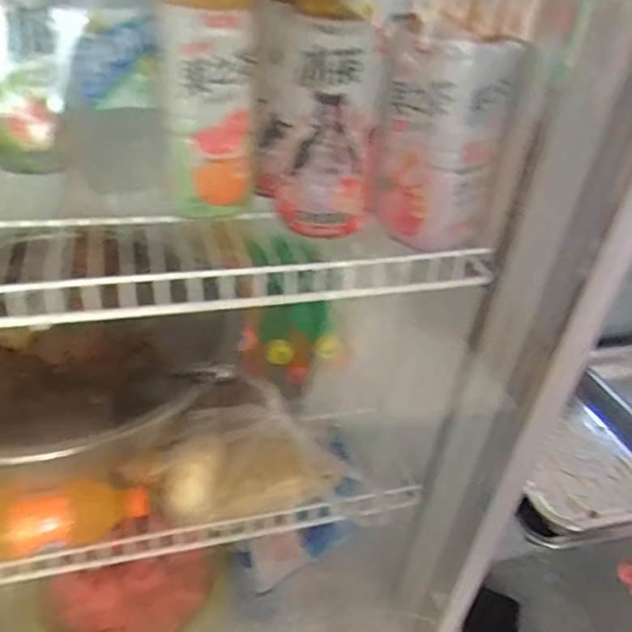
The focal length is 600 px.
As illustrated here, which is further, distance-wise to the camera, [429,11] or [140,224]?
[429,11]

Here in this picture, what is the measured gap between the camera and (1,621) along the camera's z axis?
0.679m

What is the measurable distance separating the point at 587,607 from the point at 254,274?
2.584 ft

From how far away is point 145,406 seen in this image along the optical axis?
26.18 inches

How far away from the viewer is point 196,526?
0.588 meters

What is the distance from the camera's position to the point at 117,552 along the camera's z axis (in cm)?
57.2

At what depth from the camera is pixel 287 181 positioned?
1.665ft

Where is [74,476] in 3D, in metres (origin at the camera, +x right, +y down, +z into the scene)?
(-0.236, 0.158, 0.585)

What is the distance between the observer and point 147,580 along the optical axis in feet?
2.408

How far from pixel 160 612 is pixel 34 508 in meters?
0.267

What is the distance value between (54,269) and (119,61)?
0.604ft

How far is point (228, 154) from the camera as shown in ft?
1.683

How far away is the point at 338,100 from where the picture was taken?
45.7cm

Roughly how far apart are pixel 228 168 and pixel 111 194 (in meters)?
0.134

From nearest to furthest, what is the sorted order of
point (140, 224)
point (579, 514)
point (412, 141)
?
point (412, 141) < point (140, 224) < point (579, 514)

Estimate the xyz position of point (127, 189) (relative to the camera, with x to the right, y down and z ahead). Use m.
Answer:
(-0.179, -0.121, 0.568)

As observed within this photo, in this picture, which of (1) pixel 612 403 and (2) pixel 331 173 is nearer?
(2) pixel 331 173

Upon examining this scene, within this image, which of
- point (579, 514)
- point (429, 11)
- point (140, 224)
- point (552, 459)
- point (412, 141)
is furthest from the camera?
point (429, 11)

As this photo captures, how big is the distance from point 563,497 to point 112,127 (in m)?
0.704

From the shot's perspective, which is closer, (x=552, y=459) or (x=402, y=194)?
(x=402, y=194)

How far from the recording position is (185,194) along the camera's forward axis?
0.522 m

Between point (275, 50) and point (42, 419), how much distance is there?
0.432 metres

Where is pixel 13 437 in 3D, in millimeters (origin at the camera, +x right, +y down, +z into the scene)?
(-309, 124, 609)
